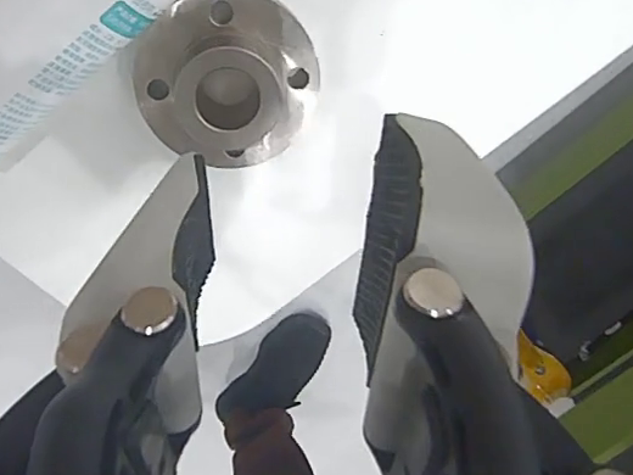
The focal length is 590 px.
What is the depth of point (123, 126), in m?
0.19
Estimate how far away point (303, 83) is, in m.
0.18
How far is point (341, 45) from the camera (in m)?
0.18
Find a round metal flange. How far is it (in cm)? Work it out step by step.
Position in the image: (225, 76)
Edge pixels: (161, 138), (294, 18)
Span in pixels = √((294 − 161)² + (138 − 18)²) = 179 px
Physical span ≈ 5.5 cm
Distance from the camera = focal length × physical span / span in pixels = 590 × 5.5 / 179 = 18.1 cm
